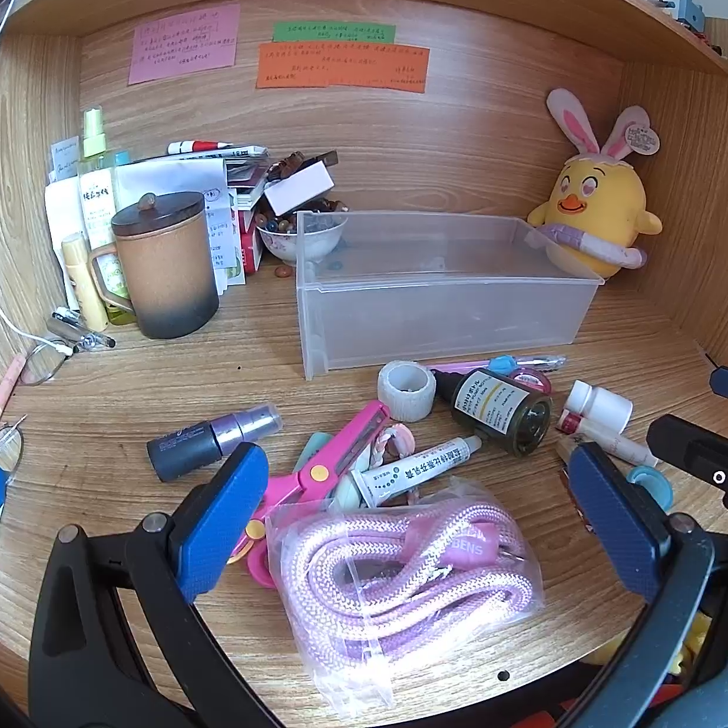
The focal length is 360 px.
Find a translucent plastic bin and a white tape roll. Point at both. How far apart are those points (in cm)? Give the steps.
Translucent plastic bin: at (410, 285), depth ≈ 23.8 cm
White tape roll: at (407, 397), depth ≈ 22.6 cm
Offset in the image plane ≈ 7.2 cm
Depth offset = 23.8 − 22.6 = 1.2 cm
Distance = √(offset in the image plane² + depth offset²) = √(7.2² + 1.2²) = 7.3 cm
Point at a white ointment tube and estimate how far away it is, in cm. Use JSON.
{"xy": [377, 484], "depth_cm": 17.9}
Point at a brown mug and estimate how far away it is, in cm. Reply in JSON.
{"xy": [161, 237], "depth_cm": 21.9}
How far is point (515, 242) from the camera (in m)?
0.418
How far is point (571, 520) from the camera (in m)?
0.185
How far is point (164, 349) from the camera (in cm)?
26.3
